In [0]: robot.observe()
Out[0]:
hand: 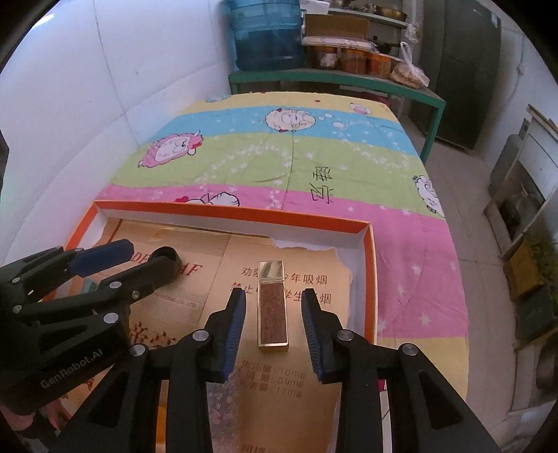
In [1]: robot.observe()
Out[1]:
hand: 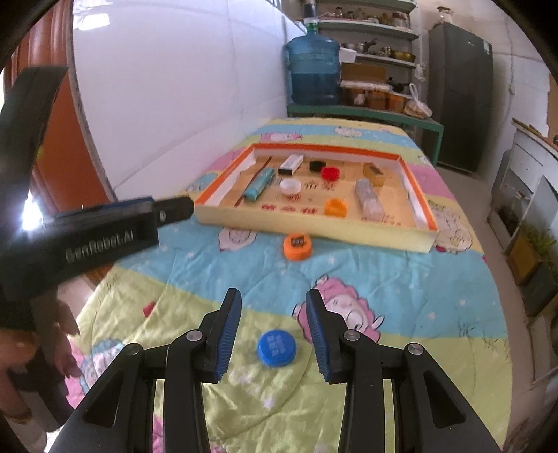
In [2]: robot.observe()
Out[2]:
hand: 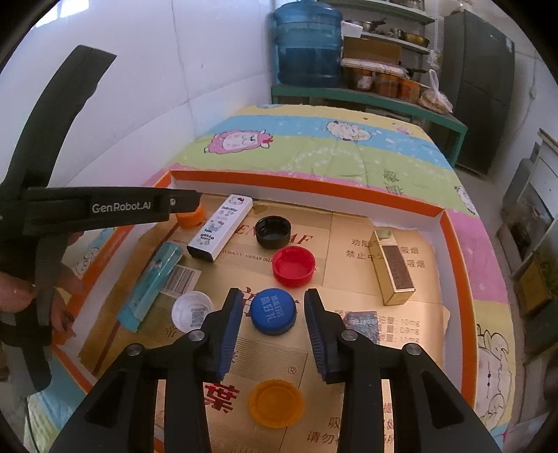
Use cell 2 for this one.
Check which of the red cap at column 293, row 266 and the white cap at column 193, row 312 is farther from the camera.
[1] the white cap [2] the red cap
2
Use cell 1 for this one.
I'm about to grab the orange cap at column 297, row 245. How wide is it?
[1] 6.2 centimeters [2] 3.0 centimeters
2
